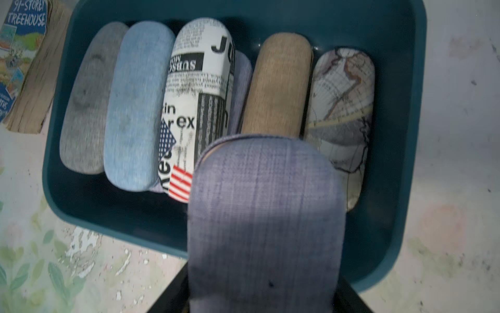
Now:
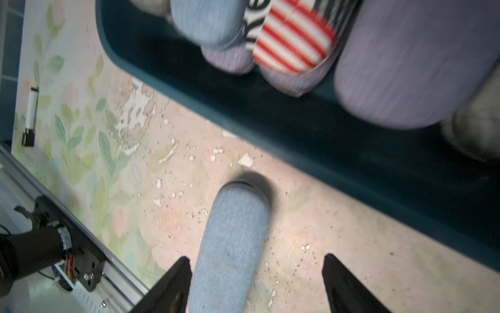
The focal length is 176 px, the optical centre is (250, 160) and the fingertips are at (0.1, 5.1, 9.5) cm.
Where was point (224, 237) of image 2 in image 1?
out of view
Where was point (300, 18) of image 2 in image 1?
[189, 179]
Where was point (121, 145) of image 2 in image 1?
[74, 270]
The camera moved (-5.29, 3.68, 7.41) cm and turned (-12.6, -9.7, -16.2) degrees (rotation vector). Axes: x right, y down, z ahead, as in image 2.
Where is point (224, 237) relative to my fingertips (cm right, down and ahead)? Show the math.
Same point in image 1: out of view, so can't triangulate
Depth by eye ≈ 17.0 cm
Right of the camera ≈ -2.6 cm
Down from the camera ≈ 6.9 cm
Offset = (right, down, depth) − fingertips = (-2.6, 6.9, 17.0) − (0.1, 5.1, 9.5) = (-2.7, 1.8, 7.5) cm
Between the fingers? no
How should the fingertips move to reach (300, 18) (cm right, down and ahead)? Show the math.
Same point in image 1: (189, 179)
Lens distortion: small, but non-square pixels can throw off triangulation
Depth by eye ≈ 9.3 cm
Right of the camera ≈ 2.7 cm
Down from the camera ≈ -7.0 cm
Offset = (right, down, depth) − fingertips = (2.7, -7.0, 9.3) − (0.1, 5.1, 9.5) = (2.6, -12.1, -0.2) cm
Between the fingers? no
